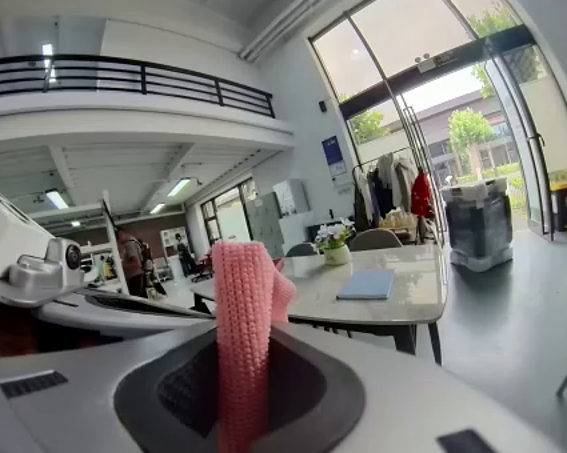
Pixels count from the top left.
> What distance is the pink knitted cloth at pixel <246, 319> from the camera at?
7.5cm.
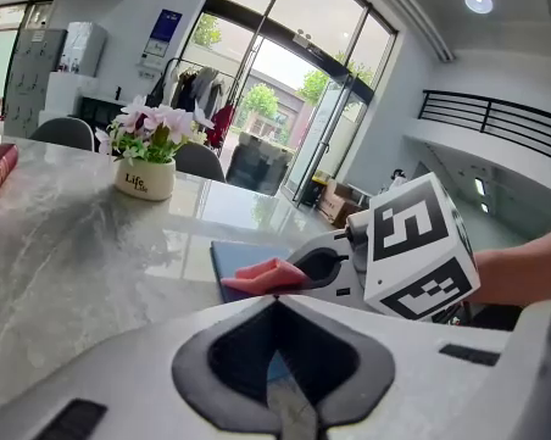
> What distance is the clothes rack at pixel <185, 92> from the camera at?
193.8cm.
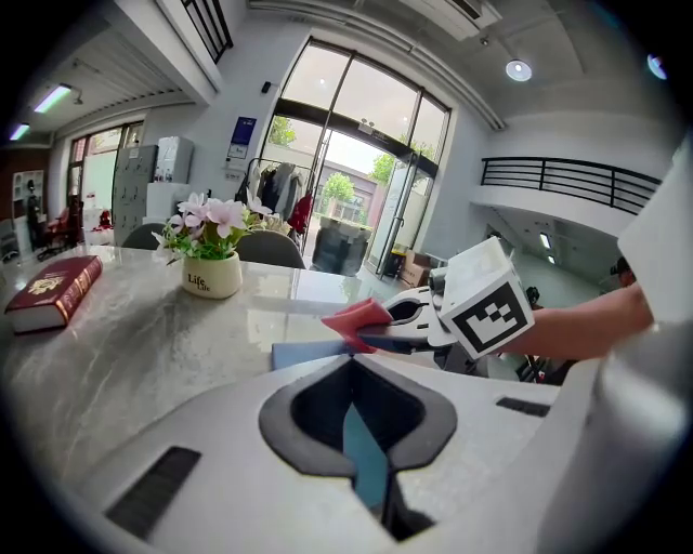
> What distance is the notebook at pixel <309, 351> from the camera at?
22.5cm.
